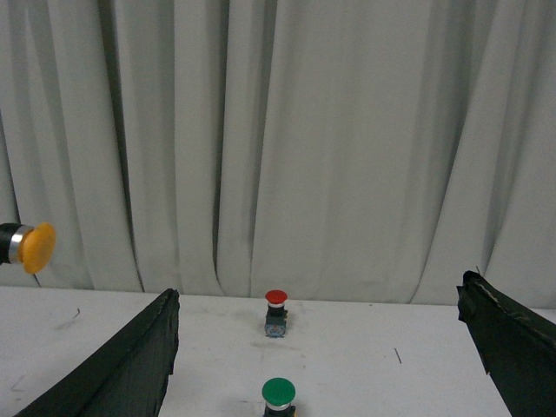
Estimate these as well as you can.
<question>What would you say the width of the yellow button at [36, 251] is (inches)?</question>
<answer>1.1 inches wide.</answer>
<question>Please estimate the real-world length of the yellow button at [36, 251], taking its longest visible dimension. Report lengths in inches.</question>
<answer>Approximately 1.8 inches.</answer>
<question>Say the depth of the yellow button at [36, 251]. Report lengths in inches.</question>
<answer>The depth is 11.9 inches.</answer>
